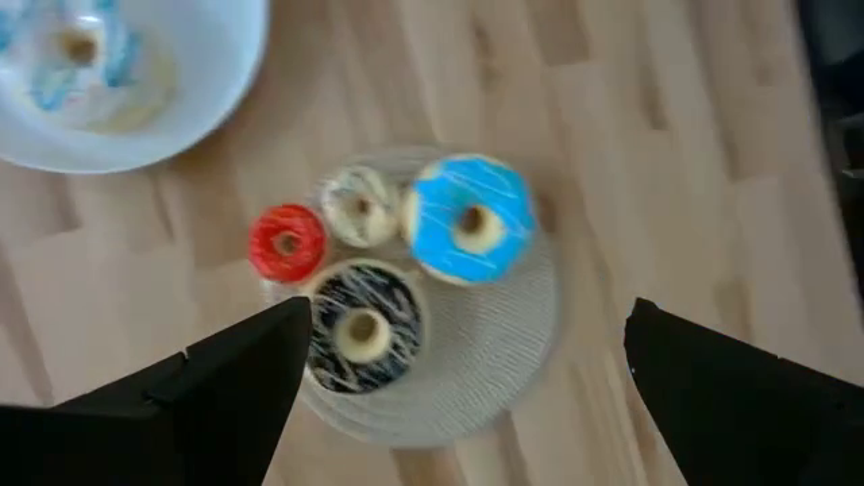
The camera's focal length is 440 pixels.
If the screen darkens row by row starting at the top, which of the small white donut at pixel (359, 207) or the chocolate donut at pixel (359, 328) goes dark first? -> The small white donut.
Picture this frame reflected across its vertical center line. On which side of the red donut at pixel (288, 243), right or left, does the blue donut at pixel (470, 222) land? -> Left.
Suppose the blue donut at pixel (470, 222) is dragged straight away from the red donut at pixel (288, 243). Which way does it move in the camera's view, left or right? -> Right.
